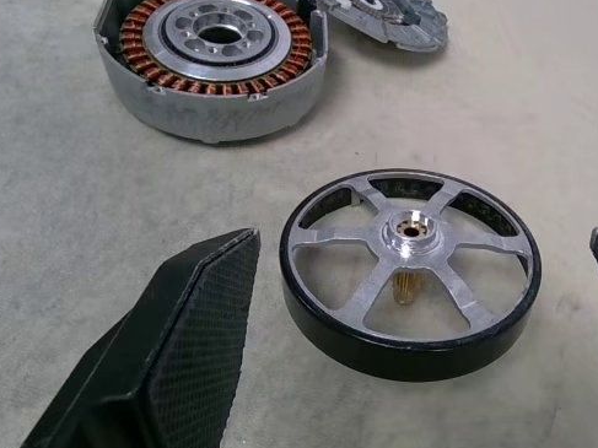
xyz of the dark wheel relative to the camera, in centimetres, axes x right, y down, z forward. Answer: 1.4, 1.6, 15.1
